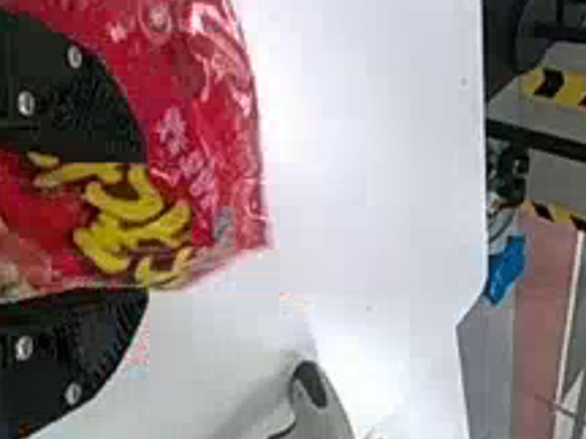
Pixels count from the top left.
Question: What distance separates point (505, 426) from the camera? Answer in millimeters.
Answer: Around 4038 millimeters.

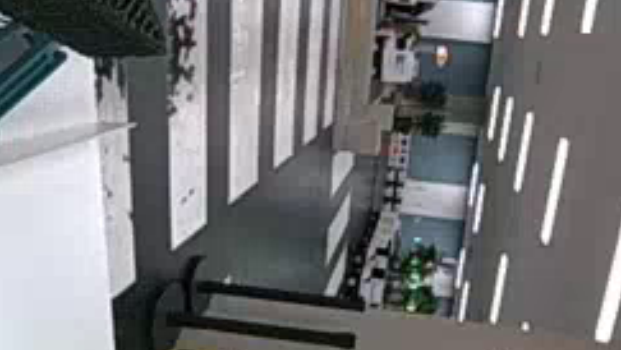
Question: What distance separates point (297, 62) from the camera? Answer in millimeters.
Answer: Around 4550 millimeters.

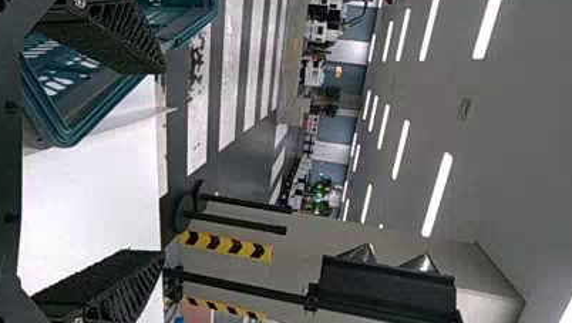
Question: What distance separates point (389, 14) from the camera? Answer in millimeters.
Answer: Around 10449 millimeters.

